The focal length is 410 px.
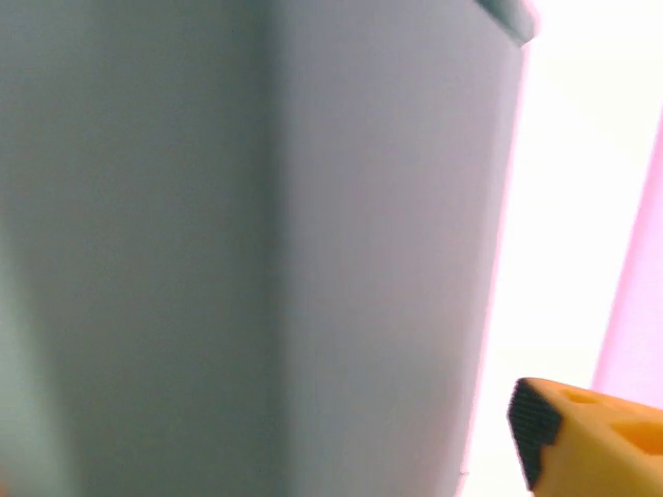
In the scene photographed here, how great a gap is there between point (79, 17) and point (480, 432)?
0.274 meters

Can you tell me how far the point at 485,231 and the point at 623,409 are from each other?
120mm

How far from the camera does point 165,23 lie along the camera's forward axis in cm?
8.3

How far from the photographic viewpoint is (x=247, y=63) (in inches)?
3.73

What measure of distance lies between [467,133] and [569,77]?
0.280 ft

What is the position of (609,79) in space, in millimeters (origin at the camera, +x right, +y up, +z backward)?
(159, 97, -231)

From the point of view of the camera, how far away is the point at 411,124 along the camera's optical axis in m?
0.135

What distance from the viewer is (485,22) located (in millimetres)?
146

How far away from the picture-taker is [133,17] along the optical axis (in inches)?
3.07

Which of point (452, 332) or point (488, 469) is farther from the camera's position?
point (488, 469)

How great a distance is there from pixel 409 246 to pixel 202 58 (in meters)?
0.096

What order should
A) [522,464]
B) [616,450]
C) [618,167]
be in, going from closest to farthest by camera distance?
[616,450] → [522,464] → [618,167]

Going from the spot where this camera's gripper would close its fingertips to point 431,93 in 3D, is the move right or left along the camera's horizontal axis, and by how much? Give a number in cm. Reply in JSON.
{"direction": "right", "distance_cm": 3.2}

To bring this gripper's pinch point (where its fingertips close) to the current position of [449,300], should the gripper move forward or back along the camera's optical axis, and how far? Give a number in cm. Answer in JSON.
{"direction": "forward", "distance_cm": 8.9}

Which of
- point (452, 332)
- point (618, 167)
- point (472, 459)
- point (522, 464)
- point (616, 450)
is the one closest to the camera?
point (616, 450)

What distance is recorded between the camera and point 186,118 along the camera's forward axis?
89 millimetres

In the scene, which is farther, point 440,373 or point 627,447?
point 440,373

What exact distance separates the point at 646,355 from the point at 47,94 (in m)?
0.475

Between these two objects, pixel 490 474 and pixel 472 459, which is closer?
pixel 472 459

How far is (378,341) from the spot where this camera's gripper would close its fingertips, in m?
0.064

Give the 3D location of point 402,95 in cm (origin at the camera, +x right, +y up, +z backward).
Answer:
(2.2, 4.9, -12.9)

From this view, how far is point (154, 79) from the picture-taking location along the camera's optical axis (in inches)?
3.31

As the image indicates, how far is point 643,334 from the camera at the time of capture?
372 millimetres

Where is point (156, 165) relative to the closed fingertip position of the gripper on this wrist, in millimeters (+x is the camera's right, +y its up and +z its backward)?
(-39, 54, 6)

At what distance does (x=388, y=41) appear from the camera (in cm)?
11.9

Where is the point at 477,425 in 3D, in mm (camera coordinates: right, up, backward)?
(87, -107, -243)

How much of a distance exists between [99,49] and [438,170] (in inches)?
4.49
